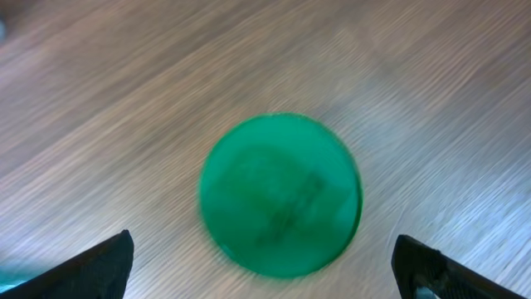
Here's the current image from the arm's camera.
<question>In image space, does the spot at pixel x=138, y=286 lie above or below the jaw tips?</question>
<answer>below</answer>
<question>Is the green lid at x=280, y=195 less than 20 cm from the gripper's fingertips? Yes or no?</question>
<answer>yes</answer>
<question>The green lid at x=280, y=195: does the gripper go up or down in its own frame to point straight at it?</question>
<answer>down</answer>
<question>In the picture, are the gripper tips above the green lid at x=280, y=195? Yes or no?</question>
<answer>no</answer>
